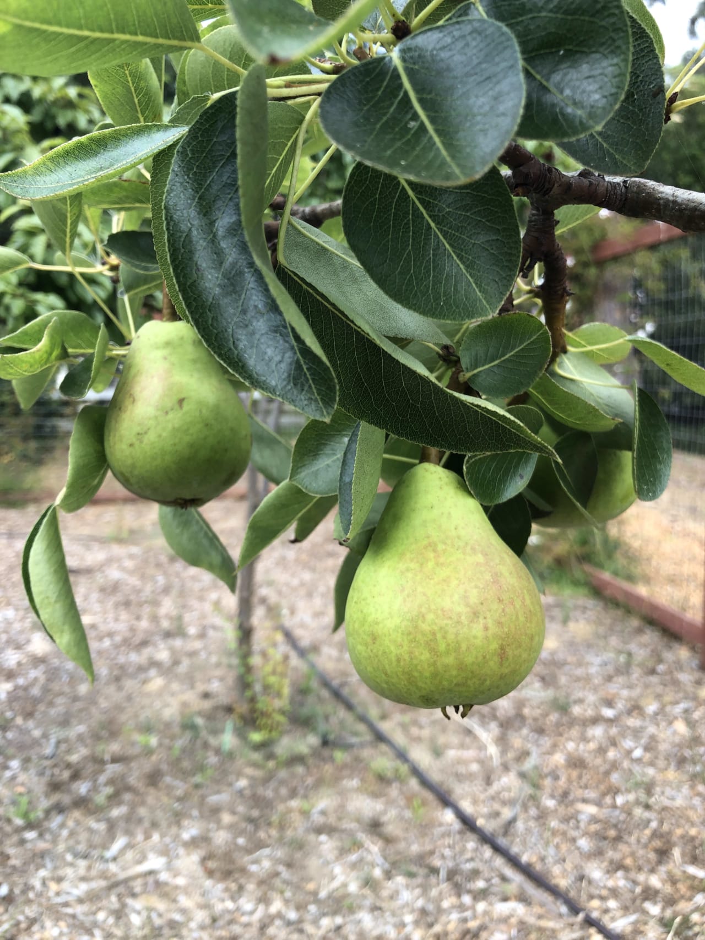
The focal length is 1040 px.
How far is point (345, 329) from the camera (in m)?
0.33
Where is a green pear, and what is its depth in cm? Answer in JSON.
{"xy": [441, 601], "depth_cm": 38.0}
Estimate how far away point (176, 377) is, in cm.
45.9
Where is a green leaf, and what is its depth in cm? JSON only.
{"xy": [233, 263], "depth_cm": 30.2}
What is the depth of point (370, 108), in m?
0.28
